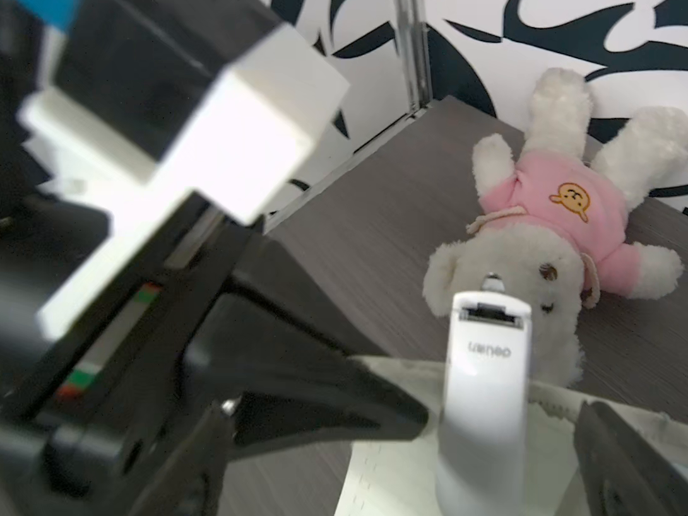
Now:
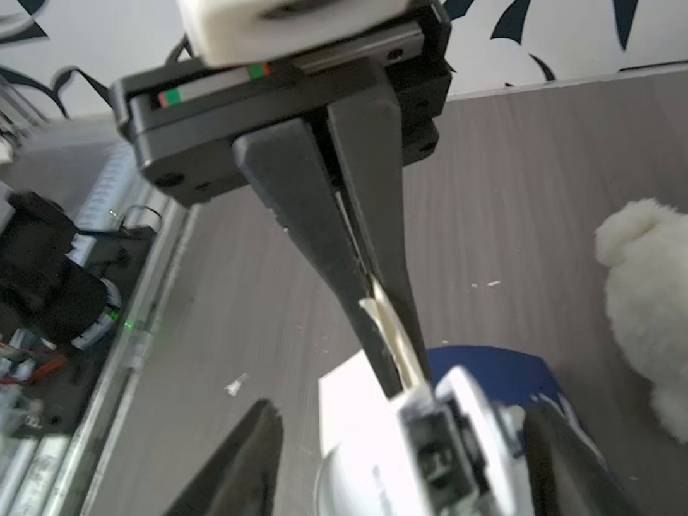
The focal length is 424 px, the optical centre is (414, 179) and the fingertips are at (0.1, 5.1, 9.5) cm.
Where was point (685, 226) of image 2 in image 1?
[473, 249]
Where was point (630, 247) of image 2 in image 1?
[452, 289]
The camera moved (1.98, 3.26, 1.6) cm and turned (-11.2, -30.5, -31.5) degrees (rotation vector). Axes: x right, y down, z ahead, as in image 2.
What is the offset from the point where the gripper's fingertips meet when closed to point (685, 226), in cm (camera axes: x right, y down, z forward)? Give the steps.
In image 1: (473, 249)
Lens distortion: small
Corrected for the turn = (473, 249) rotated by (11.2, 30.5, 31.5) degrees = (695, 268)
Parallax in y = 268 - 226 = 42 px
Pixels from centre = 268 - 179 = 89 px
Depth = (focal length * move down - pixels from centre * move ahead) / parallax = (424 * 3.26 - 89 * 1.6) / 42 = (1382.24 - 142.4) / 42 = 1239.84 / 42 = 29.5 cm
Right of the camera ≈ 18.9 cm
Down from the camera ≈ 3.0 cm
Offset = (right, down, depth) - fingertips = (18.9, 3.0, 29.5) - (0.1, 5.1, 9.5) = (18.8, -2.1, 20.0) cm
Would the fingertips close on that exact spot? no
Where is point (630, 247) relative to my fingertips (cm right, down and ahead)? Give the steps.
In image 1: (452, 289)
Lens distortion: small
Corrected for the turn = (452, 289) rotated by (11.2, 30.5, 31.5) degrees = (642, 288)
Parallax in y = 288 - 247 = 41 px
Pixels from centre = 288 - 179 = 109 px
Depth = (focal length * move down - pixels from centre * move ahead) / parallax = (424 * 3.26 - 109 * 1.6) / 41 = (1382.24 - 174.4) / 41 = 1207.84 / 41 = 29.5 cm
Right of the camera ≈ 15.1 cm
Down from the camera ≈ 4.4 cm
Offset = (right, down, depth) - fingertips = (15.1, 4.4, 29.5) - (0.1, 5.1, 9.5) = (15.0, -0.7, 20.0) cm
Would the fingertips close on that exact spot? no
